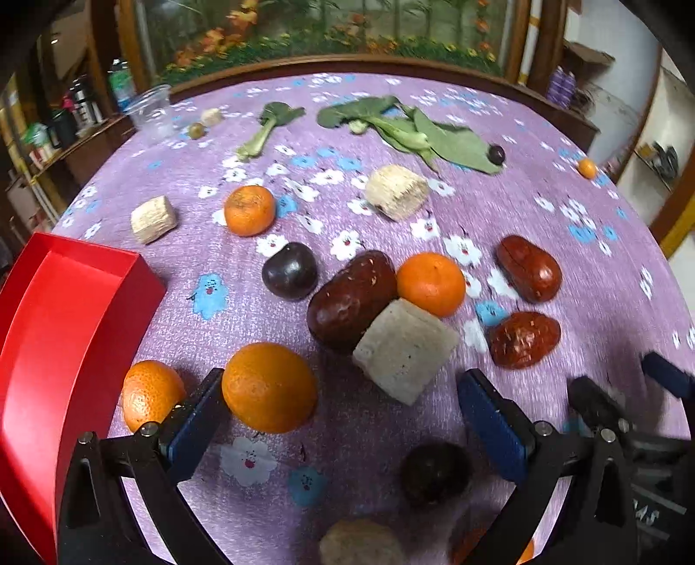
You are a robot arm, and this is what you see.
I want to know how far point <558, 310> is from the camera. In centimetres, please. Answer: about 13.0 cm
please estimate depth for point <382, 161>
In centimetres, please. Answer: about 20.7 cm
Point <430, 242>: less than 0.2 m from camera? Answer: yes
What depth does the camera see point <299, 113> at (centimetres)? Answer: about 28.2 cm
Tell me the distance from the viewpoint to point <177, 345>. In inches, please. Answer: about 4.7 in
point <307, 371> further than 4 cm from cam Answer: yes
